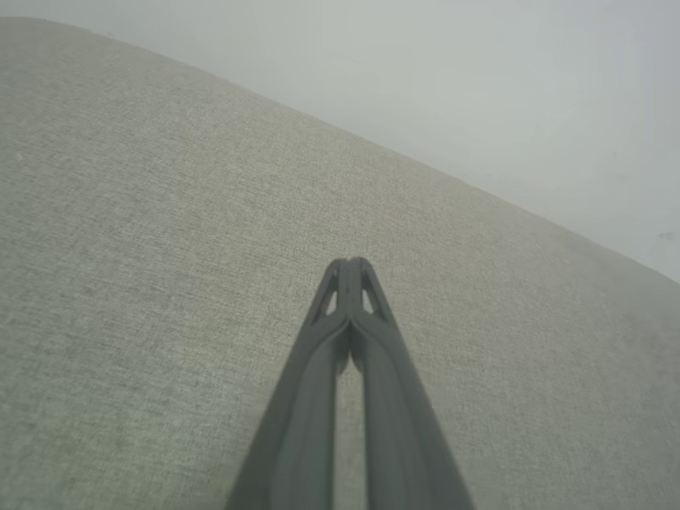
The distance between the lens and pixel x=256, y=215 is 24.7 cm.
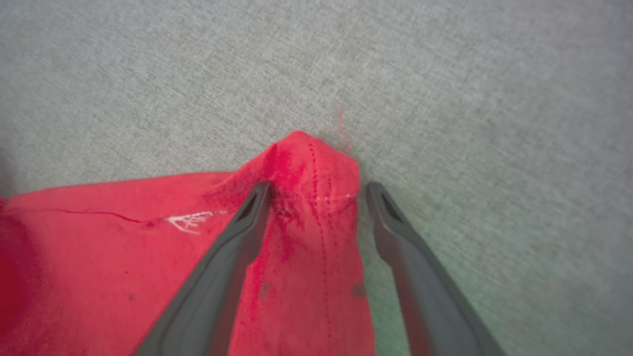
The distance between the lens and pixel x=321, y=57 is 10.6 cm.
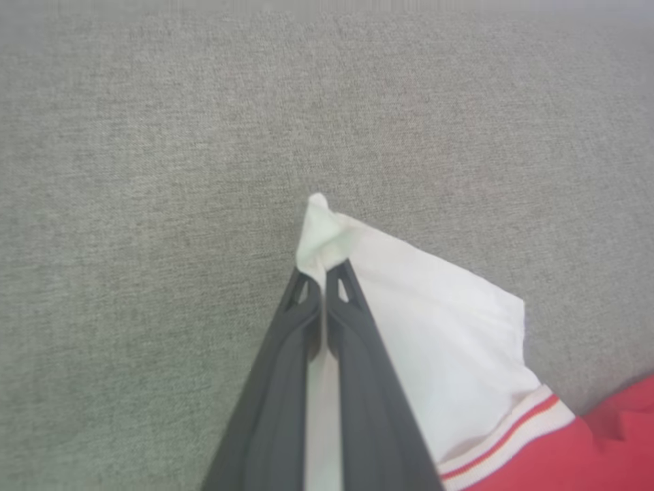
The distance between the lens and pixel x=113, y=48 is 16.1 cm.
